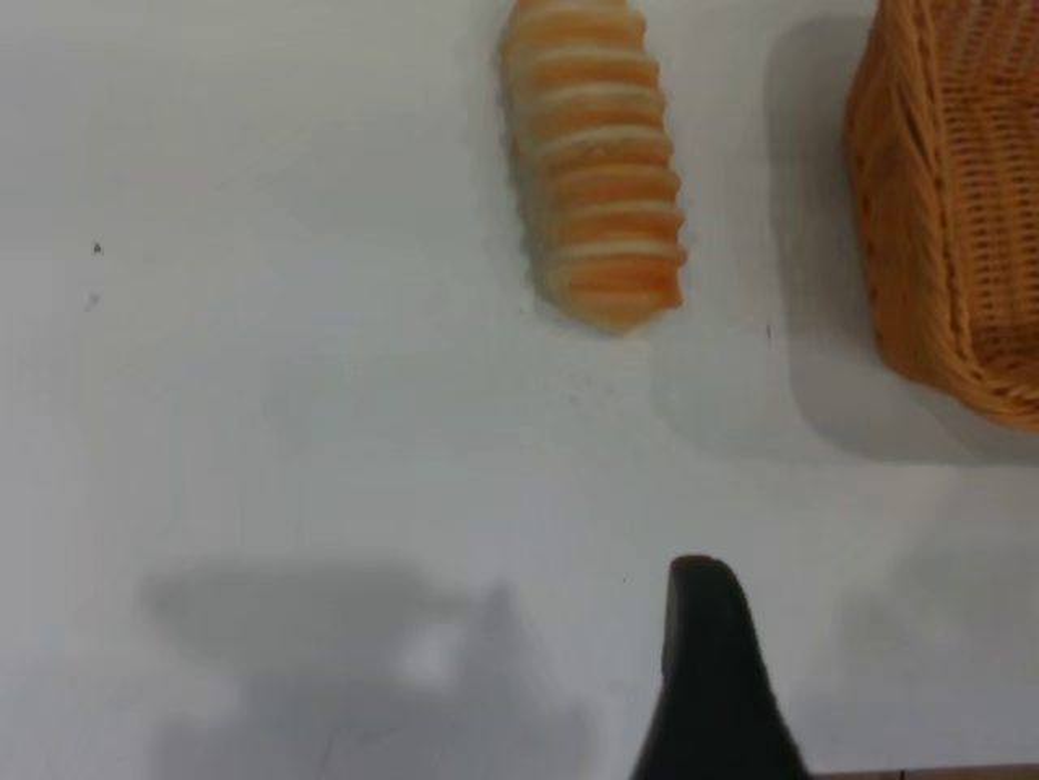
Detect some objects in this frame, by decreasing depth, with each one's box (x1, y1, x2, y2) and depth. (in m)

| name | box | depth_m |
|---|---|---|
| bread loaf | [500, 0, 687, 333] | 0.388 |
| brown wicker basket | [846, 0, 1039, 431] | 0.352 |

